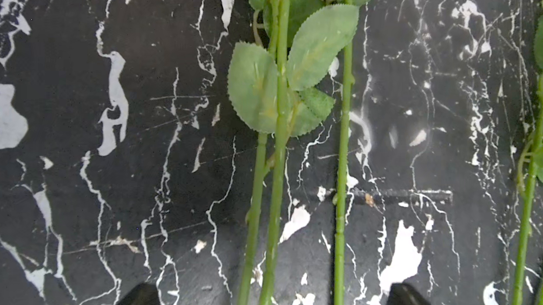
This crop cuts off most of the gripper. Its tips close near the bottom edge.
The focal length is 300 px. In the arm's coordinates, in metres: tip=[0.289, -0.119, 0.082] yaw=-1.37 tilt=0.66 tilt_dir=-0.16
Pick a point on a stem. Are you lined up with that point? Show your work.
Stem: at (283, 114)
Spot straight below the gripper: (245, 252)
Error right in the picture ≈ 0.017 m
Error up in the picture ≈ 0.066 m
Picture right, in the arm's axes = (cos(yaw), sin(yaw)) = (cos(-1.37), sin(-1.37)) = (0.199, -0.980)
Picture up, in the arm's axes = (-sin(yaw), cos(yaw)) = (0.980, 0.199)
Move = error right × picture right + error up × picture up = 0.017 × (0.199, -0.980) + 0.066 × (0.980, 0.199) = (0.068, -0.004) m
New position = tip + move = (0.289, -0.119) + (0.068, -0.004) = (0.357, -0.123) m
Distance to move = √(0.068² + (-0.004)²) = 0.068 m
Lined up (within 0.02 m)? 0.068 ≥ 0.02, so no
